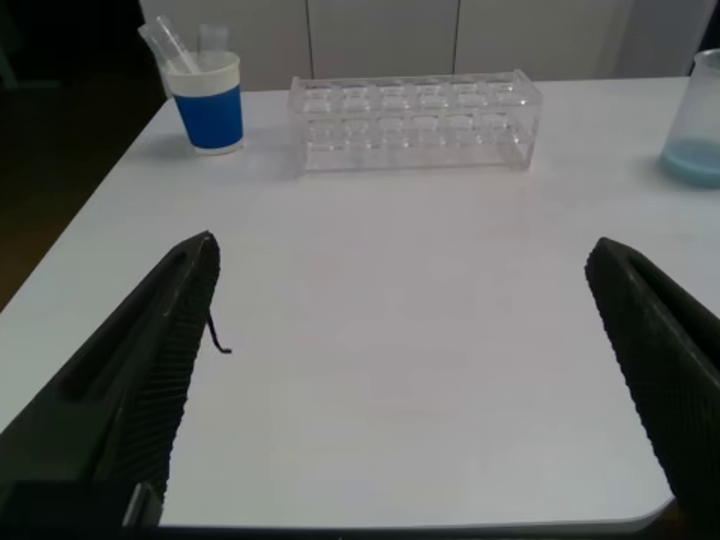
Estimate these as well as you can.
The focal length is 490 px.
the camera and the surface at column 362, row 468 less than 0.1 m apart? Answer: Nope.
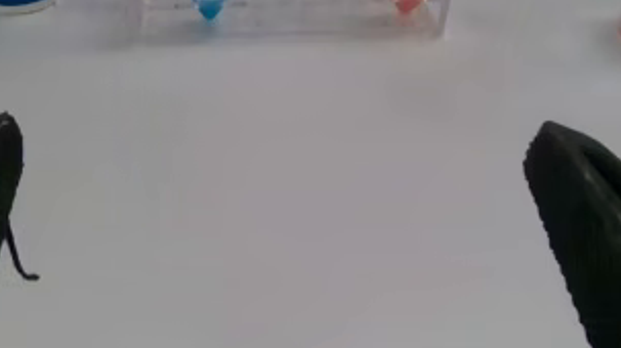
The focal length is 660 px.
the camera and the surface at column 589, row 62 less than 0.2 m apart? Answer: Nope.
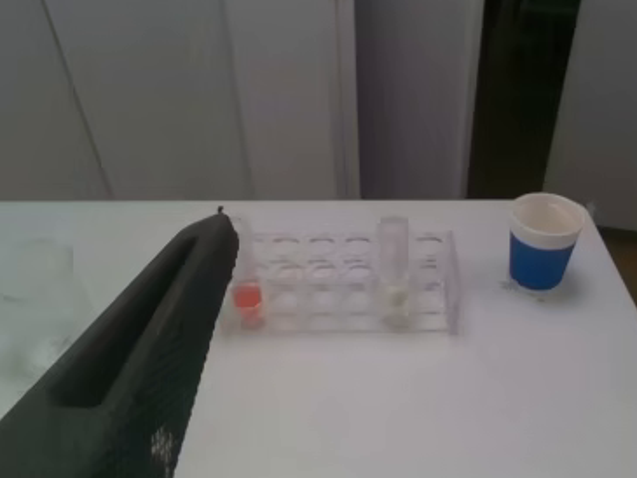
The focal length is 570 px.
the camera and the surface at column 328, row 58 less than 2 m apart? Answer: Yep.
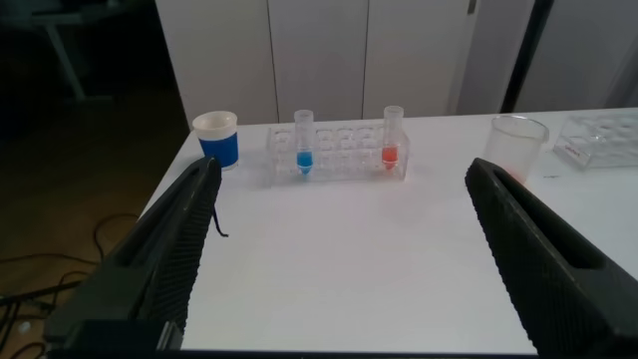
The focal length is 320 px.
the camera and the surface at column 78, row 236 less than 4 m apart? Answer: Yep.
